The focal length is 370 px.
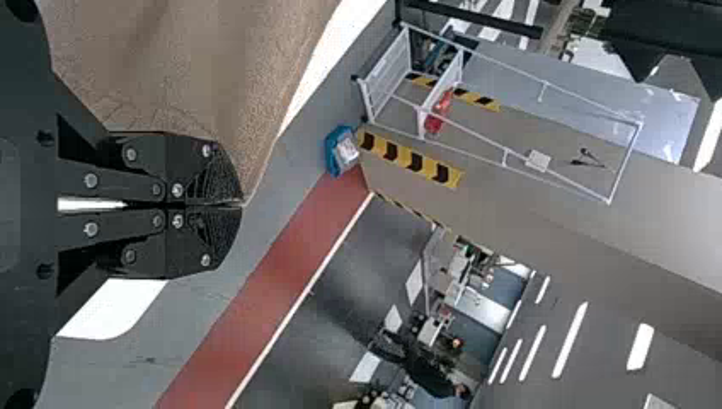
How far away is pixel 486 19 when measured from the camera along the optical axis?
7.246 feet

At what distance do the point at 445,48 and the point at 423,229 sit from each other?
352.4cm

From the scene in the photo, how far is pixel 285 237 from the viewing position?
7.914ft

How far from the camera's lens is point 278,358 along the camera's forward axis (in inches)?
125.14

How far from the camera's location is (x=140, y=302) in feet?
1.770

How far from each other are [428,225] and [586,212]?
4.181 meters

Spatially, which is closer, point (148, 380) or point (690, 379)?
point (148, 380)

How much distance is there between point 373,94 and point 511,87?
0.985m

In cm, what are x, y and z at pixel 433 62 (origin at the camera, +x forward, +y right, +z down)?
(275.1, 49.8, -105.0)

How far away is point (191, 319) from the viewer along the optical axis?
6.381 ft

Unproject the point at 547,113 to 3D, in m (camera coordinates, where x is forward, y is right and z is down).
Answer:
(2.425, 1.192, -0.591)

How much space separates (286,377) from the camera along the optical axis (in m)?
3.585

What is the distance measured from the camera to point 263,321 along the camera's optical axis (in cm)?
265.3

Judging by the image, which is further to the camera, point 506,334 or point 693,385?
point 506,334

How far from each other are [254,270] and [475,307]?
488.54 inches

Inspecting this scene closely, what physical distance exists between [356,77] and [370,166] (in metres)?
0.744

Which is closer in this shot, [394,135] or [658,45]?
[658,45]

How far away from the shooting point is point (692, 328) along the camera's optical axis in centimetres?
214.8

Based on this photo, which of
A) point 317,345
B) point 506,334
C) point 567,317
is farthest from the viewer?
point 506,334

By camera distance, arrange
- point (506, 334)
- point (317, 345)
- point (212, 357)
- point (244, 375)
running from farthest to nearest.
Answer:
point (506, 334) > point (317, 345) > point (244, 375) > point (212, 357)

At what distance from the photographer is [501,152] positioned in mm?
2336

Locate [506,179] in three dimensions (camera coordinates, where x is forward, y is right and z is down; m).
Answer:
(2.228, 0.845, -0.140)

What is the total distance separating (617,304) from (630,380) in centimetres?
147.5
